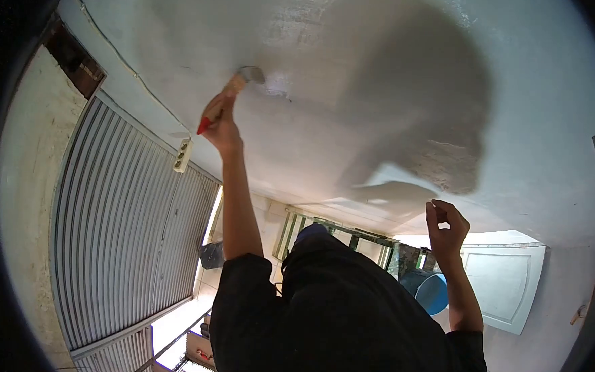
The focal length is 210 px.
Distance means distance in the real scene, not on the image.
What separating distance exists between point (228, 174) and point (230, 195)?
1.59 inches

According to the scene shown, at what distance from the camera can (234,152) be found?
0.390m

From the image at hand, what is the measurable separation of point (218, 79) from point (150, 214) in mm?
1473

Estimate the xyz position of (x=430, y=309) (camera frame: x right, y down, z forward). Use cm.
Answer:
(37.2, 35.6, 42.1)

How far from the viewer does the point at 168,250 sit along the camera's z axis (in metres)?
1.653

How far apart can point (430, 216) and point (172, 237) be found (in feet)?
6.779

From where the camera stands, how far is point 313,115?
457 millimetres

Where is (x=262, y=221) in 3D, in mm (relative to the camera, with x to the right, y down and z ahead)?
(-419, 418, 2399)

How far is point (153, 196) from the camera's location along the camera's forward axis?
1.338 m

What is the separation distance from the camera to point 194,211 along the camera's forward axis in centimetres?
202.0

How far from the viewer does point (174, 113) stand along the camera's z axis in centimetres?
69.4

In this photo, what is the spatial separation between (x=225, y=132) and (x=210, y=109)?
55 mm

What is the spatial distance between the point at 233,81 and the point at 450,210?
481 millimetres

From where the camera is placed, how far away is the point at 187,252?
2.041m

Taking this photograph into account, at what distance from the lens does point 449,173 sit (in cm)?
47.7

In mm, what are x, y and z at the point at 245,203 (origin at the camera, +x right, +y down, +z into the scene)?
(-107, 37, 420)

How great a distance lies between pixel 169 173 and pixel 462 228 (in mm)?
1833

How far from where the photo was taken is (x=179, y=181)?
1.661m
